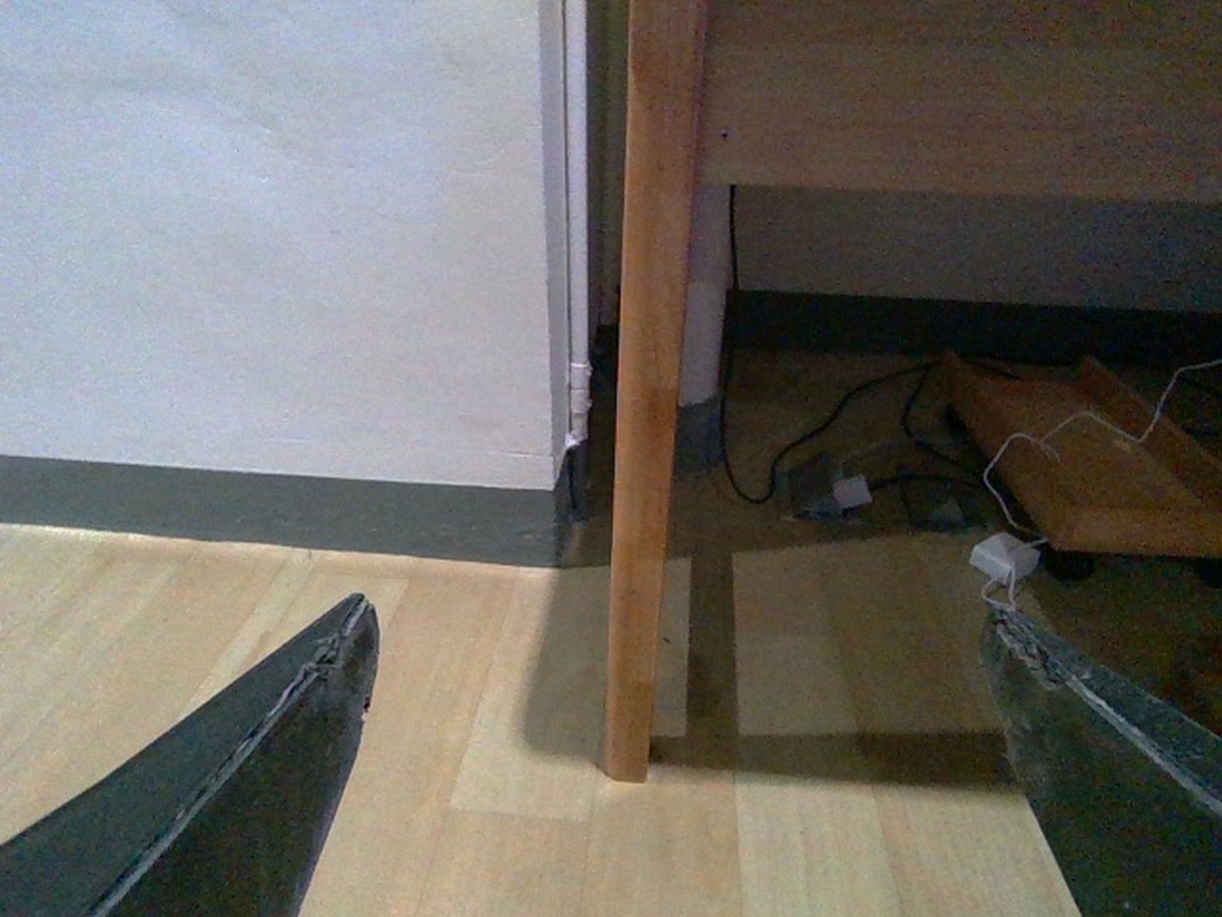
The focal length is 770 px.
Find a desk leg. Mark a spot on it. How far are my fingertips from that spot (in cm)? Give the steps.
Where the fingertips would meet: at (676, 629), depth ≈ 10.2 cm
Desk leg: at (646, 488), depth ≈ 50.0 cm
Ahead = object depth - fingertip depth = 50.0 - 10.2 = 39.8 cm
Right of the fingertips ≈ 1.5 cm
Down from the fingertips ≈ -0.9 cm
Total distance = sqrt(ahead^2 + right^2 + down^2) = sqrt(39.8^2 + 1.5^2 + (-0.9)^2) = 39.8 cm
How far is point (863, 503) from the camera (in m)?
1.042
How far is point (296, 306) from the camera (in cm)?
77.3
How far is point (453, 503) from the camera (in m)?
0.890
